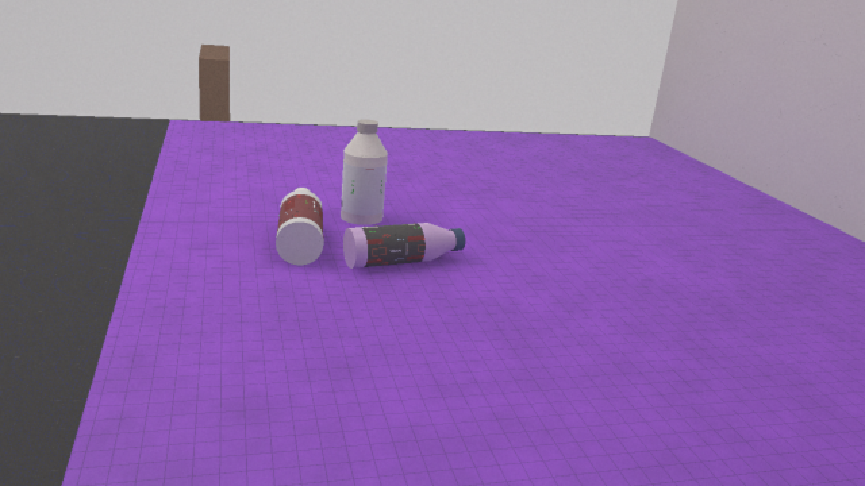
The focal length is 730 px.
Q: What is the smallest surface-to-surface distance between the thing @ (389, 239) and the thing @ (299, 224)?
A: 2.5 centimeters
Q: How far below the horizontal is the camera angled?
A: 22 degrees
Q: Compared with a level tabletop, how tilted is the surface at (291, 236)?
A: 90 degrees
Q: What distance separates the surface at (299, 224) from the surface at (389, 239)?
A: 11.3 centimeters
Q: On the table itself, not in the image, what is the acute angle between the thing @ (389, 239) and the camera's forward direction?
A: 63 degrees
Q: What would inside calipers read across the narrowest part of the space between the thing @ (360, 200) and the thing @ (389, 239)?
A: 11.1 centimeters
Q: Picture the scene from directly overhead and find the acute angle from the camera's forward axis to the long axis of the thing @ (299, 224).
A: 11 degrees
